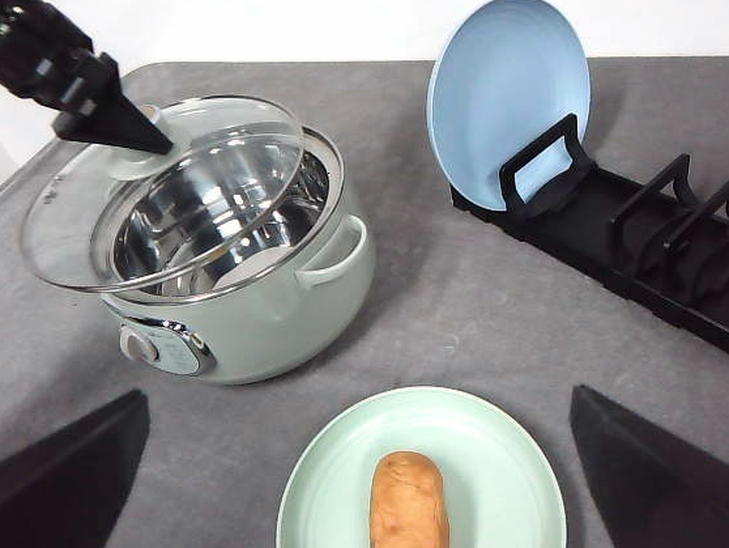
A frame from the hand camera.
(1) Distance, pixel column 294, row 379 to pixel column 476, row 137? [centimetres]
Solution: Straight line: 29.5 cm.
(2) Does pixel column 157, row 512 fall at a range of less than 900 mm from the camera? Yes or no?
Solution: Yes
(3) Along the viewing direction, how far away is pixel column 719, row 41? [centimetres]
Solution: About 70.9 cm.
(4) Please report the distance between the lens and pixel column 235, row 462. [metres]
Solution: Approximately 0.503 m.
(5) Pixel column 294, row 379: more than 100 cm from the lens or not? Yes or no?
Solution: No
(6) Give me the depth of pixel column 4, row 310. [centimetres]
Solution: 71.5 cm from the camera.
